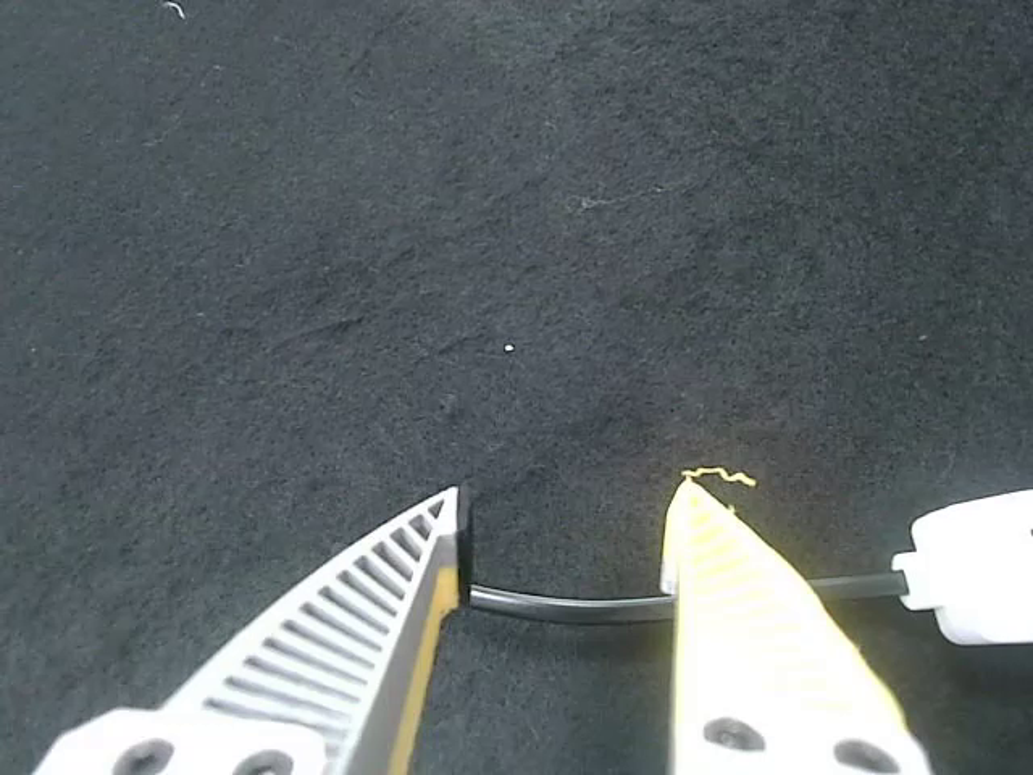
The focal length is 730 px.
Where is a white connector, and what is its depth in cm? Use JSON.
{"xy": [977, 565], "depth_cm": 14.8}
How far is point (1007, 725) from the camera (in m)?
0.15
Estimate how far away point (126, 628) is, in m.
0.18
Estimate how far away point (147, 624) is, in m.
0.18
